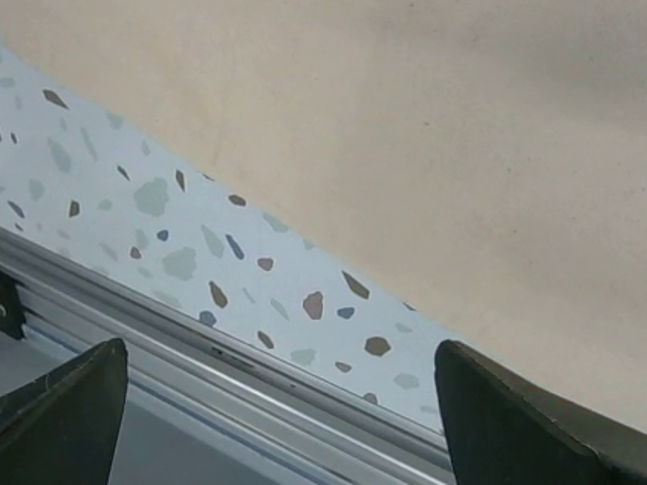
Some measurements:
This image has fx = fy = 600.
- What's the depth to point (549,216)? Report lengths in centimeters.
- 23.0 cm
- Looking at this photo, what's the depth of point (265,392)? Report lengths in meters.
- 0.385 m
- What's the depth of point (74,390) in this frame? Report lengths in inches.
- 4.2 in
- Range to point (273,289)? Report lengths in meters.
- 0.331 m
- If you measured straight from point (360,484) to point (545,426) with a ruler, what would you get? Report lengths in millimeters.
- 324 mm
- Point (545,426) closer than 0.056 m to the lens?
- no
